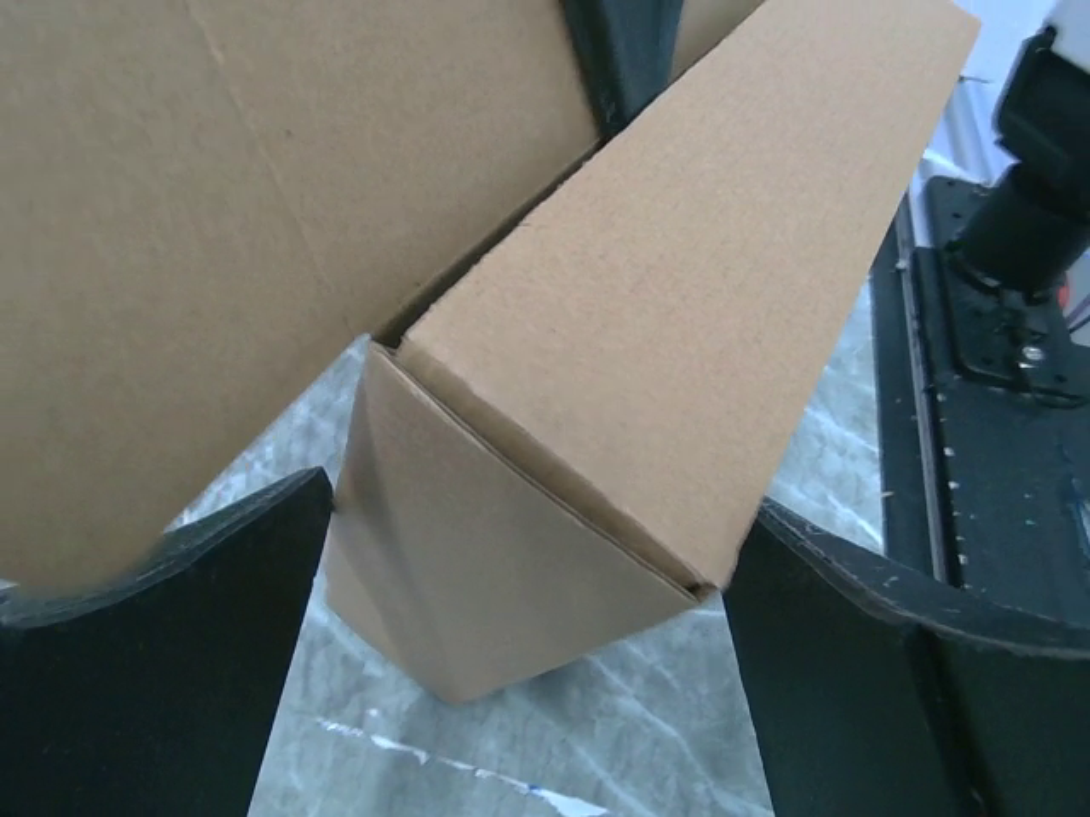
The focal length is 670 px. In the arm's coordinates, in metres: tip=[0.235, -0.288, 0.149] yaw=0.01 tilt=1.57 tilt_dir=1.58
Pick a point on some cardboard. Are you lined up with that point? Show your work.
Cardboard: at (569, 441)
Going straight down, the gripper lands at: (516, 491)
Gap right in the image ≈ 0.008 m
Gap up in the image ≈ -0.024 m (measured parallel to the ground, though from here the point appears above the landing spot)
Image right, in the arm's axes = (cos(yaw), sin(yaw)) = (cos(0.01), sin(0.01)) = (1.000, 0.010)
Image up, in the arm's axes = (-sin(yaw), cos(yaw)) = (-0.010, 1.000)
Move = gap right * image right + gap up * image up = 0.008 * (1.000, 0.010) + (-0.024) * (-0.010, 1.000) = (0.008, -0.024) m
Target = tip + move = (0.235, -0.288) + (0.008, -0.024) = (0.243, -0.312) m
Length of the move = sqrt(0.008^2 + (-0.024)^2) = 0.025 m
Lined up (within 0.02 m)? 0.025 >= 0.02, so no
